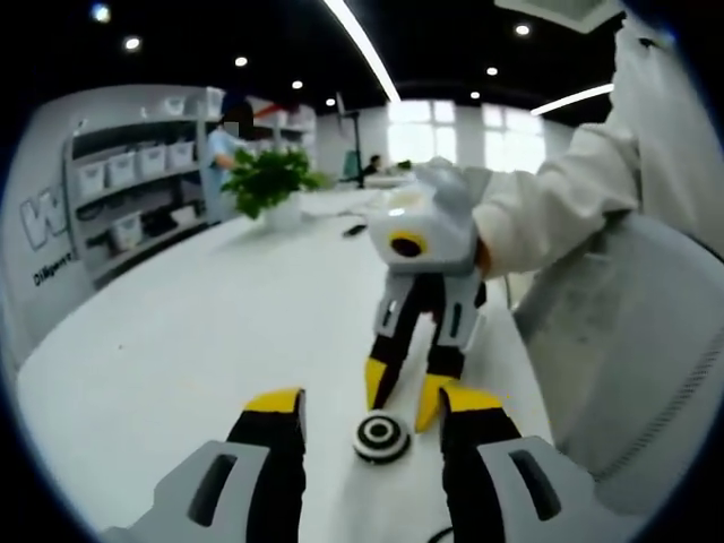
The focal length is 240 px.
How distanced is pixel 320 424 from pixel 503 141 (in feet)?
18.538

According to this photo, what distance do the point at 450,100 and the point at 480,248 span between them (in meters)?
5.527

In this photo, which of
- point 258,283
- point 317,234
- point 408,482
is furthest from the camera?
point 317,234

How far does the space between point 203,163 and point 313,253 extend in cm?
215.5

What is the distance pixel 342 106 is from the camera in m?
1.738

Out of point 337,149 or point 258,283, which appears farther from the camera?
point 337,149

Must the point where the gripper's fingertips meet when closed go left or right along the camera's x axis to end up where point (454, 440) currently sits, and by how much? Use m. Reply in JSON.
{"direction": "right", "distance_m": 0.025}

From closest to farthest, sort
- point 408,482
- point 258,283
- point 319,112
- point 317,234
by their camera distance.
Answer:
point 408,482, point 258,283, point 317,234, point 319,112

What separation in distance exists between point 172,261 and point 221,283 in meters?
0.416

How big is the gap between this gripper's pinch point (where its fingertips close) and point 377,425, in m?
0.062

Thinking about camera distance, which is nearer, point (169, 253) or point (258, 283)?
point (258, 283)

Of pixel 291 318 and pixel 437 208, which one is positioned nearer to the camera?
pixel 437 208

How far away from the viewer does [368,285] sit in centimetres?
39.4

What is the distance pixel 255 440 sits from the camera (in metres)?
0.062

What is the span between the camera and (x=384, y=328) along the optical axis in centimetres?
20.4

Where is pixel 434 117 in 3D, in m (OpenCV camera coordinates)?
(1.429, -3.400, 4.143)

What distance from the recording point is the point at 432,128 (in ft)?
14.013

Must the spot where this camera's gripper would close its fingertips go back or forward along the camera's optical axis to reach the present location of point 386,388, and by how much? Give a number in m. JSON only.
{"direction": "forward", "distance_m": 0.071}

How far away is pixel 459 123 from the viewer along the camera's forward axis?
4.075 m

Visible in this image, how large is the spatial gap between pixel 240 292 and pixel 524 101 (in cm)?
590.5

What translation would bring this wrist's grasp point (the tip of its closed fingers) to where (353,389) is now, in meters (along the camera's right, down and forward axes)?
(-0.017, 0.046, 0.092)

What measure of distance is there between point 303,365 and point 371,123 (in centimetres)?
552.2

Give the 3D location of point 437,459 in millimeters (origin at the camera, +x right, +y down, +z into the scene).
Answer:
(52, 136, 136)

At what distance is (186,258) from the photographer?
0.639 meters

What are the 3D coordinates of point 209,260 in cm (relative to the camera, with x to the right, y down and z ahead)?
(-45.3, -4.8, 58.5)

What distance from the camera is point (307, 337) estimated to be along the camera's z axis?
0.281 metres

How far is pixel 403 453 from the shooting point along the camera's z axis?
14.5 cm
